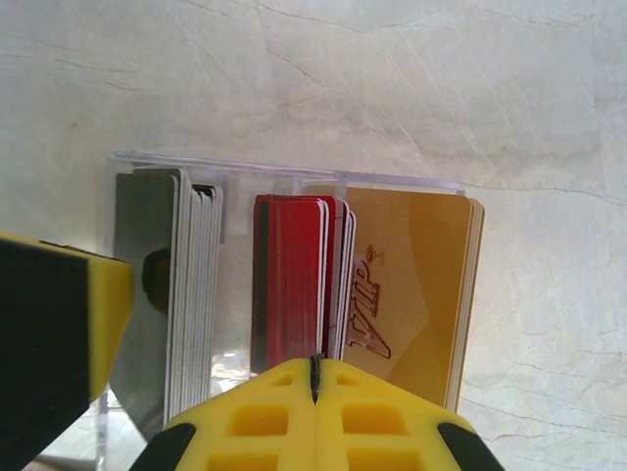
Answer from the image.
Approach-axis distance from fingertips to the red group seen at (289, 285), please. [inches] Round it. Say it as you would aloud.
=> One inch.
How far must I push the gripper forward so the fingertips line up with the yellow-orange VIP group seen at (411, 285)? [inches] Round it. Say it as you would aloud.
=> One inch.
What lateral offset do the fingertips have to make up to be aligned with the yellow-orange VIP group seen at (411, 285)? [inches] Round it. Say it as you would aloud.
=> Right one inch.
